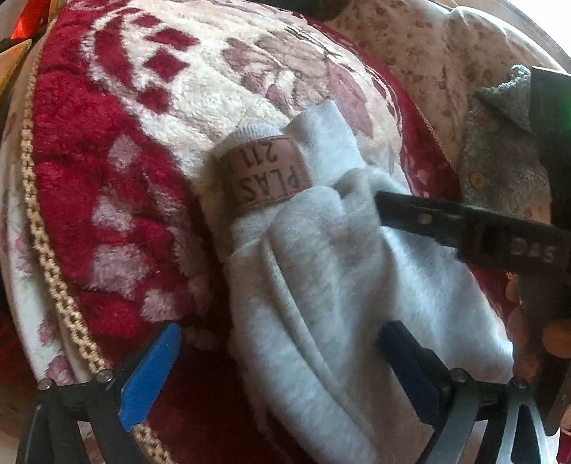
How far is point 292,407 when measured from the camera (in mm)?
64

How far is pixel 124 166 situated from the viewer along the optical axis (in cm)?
9.6

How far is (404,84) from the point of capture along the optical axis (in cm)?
37.0

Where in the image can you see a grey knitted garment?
(503,160)

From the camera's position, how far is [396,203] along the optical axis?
4.15 inches

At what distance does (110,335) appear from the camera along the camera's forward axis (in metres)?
0.08

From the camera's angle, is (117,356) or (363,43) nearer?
(117,356)

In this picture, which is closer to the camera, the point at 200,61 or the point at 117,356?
the point at 117,356

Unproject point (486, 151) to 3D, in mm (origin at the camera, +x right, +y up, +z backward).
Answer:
(333, 142, -297)

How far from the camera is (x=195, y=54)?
11.8 centimetres

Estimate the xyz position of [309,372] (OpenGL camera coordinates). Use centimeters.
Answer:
(0.8, -4.5, -7.0)

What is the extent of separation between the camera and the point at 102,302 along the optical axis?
0.09m

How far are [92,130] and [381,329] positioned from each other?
0.16 meters

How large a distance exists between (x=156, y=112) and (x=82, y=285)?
90mm

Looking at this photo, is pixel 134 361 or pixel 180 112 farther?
pixel 180 112

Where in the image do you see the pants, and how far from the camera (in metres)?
[324, 302], 0.079 metres

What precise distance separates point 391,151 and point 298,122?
0.20 metres

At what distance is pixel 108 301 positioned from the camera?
0.09 meters

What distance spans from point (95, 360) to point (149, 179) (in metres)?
0.09
